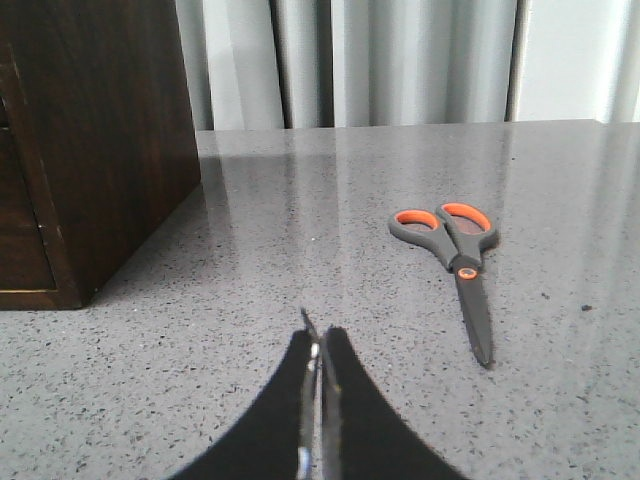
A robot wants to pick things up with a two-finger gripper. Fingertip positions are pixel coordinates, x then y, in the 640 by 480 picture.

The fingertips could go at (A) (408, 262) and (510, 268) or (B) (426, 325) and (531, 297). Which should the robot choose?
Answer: A

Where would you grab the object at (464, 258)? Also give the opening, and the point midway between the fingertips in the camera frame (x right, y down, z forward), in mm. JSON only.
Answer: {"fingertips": [[430, 271], [499, 263]], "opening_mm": 48, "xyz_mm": [94, 25, 327]}

